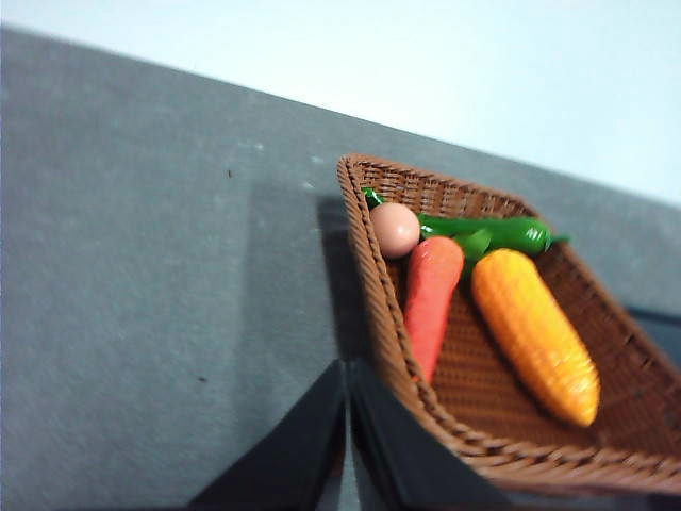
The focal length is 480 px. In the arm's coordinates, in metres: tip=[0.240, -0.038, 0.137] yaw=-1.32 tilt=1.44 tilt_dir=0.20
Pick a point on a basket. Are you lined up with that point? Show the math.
Basket: at (553, 452)
Going straight down, the gripper lands: below the picture
Error right in the picture: about 0.110 m
Error up in the picture: about 0.048 m
Picture right, in the arm's axes = (cos(yaw), sin(yaw)) = (cos(-1.32), sin(-1.32)) = (0.248, -0.969)
Picture up, in the arm's axes = (-sin(yaw), cos(yaw)) = (0.969, 0.248)
Move = error right * picture right + error up * picture up = 0.110 * (0.248, -0.969) + 0.048 * (0.969, 0.248) = (0.074, -0.095) m
Goal = tip + move = (0.240, -0.038) + (0.074, -0.095) = (0.314, -0.133) m
Length of the move = sqrt(0.074^2 + (-0.095)^2) = 0.120 m
Lined up (within 0.02 m)? 0.120 >= 0.02, so no
